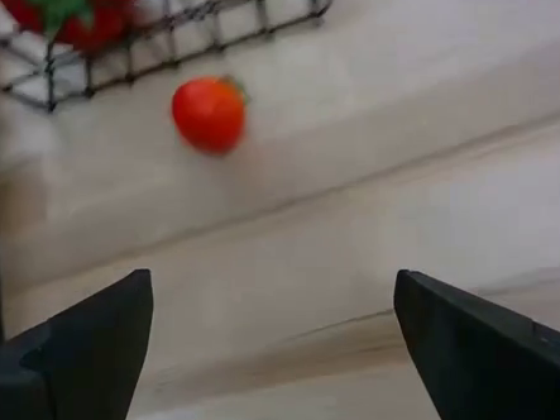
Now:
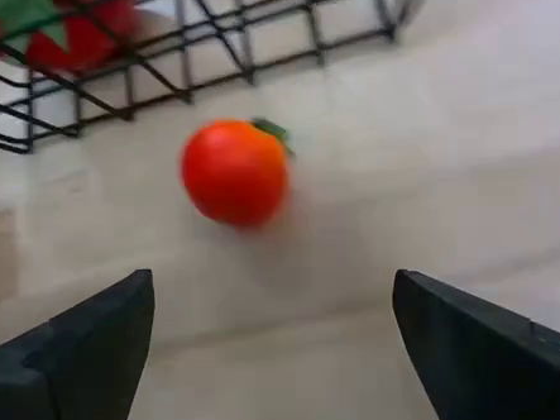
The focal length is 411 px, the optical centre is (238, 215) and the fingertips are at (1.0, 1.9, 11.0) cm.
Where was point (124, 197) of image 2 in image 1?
[127, 141]
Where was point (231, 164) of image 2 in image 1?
[206, 109]
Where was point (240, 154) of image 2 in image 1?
[213, 101]
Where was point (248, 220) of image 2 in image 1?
[218, 146]
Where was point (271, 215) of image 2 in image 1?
[234, 144]
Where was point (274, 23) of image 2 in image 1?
[236, 10]
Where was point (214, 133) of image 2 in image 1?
[194, 85]
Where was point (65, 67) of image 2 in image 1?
[87, 44]
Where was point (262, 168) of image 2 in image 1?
[228, 112]
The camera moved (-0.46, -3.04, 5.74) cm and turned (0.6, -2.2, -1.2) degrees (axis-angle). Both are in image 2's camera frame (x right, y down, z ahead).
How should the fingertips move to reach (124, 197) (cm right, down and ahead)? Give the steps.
Same point in image 1: (127, 141)
Lens distortion: small
With the camera's turn undone = (127, 141) rotated by (-0.6, 2.2, 1.2) degrees = (145, 144)
Shift in y = 144 - 197 = -53 px
Pixels from centre = 144 - 215 = -71 px
Depth = (focal length * move down - pixels from centre * move ahead) / shift = (411 * (-3.04) - (-71) * 5.74) / (-53) = (-1249.44 - (-407.54)) / (-53) = -841.9 / (-53) = 15.9 cm
Right of the camera = (x - centre x) * depth / focal length = (124 - 238) * 15.9 / 411 = -4.4 cm
Down from the camera = (y - centre y) * depth / focal length = (197 - 215) * 15.9 / 411 = -0.7 cm
From the fingertips = (right, down, depth) - fingertips = (-4.4, -0.7, 15.9) - (1.0, 1.9, 11.0) = (-5.4, -2.6, 4.9) cm
Between the fingers? no
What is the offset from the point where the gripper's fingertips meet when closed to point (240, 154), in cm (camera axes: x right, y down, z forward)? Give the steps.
Same point in image 1: (213, 101)
Lens distortion: small
With the camera's turn undone = (213, 101) rotated by (-0.6, 2.2, 1.2) degrees = (231, 105)
Shift in y = 105 - 154 = -49 px
Pixels from centre = 105 - 215 = -110 px
Depth = (focal length * move down - pixels from centre * move ahead) / shift = (411 * (-3.04) - (-110) * 5.74) / (-49) = (-1249.44 - (-631.4)) / (-49) = -618.04 / (-49) = 12.6 cm
Right of the camera = (x - centre x) * depth / focal length = (240 - 238) * 12.6 / 411 = 0.1 cm
Down from the camera = (y - centre y) * depth / focal length = (154 - 215) * 12.6 / 411 = -1.9 cm
From the fingertips = (right, down, depth) - fingertips = (0.1, -1.9, 12.6) - (1.0, 1.9, 11.0) = (-0.9, -3.8, 1.6) cm
Between the fingers? no
